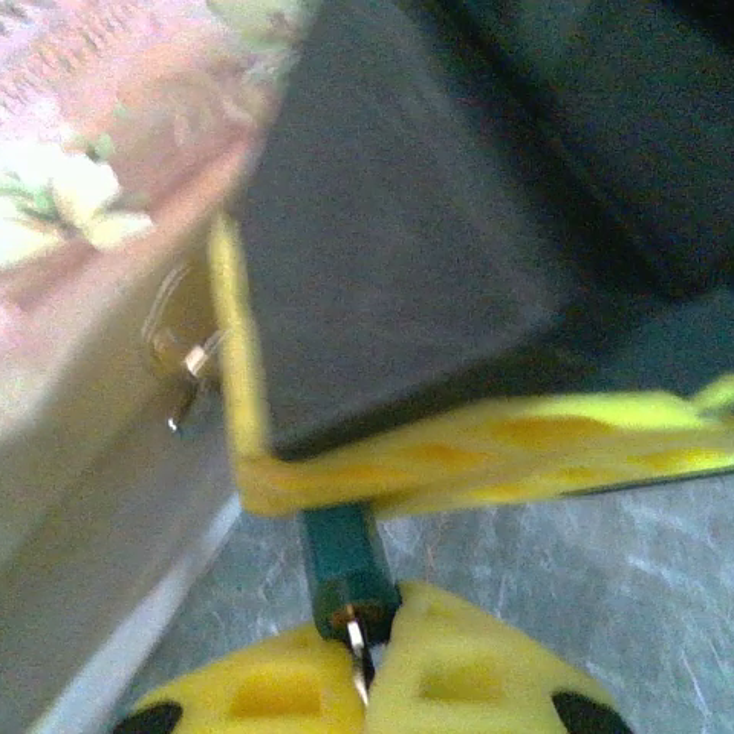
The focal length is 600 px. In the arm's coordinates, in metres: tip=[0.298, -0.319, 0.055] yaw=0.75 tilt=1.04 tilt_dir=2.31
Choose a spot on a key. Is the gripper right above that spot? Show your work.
Key: at (358, 630)
Going straight down, the gripper lands at: (370, 591)
Error right in the image: about -0.002 m
Error up in the image: about -0.009 m
Image right, in the arm's axes = (cos(yaw), sin(yaw)) = (cos(0.75), sin(0.75)) = (0.732, 0.682)
Image up, in the arm's axes = (-sin(yaw), cos(yaw)) = (-0.682, 0.732)
Move = error right * image right + error up * image up = -0.002 * (0.732, 0.682) + (-0.009) * (-0.682, 0.732) = (0.005, -0.008) m
Target = tip + move = (0.298, -0.319) + (0.005, -0.008) = (0.303, -0.327) m
Distance to move = sqrt(0.005^2 + (-0.008)^2) = 0.009 m
Lined up (within 0.02 m)? 0.009 < 0.02, so yes
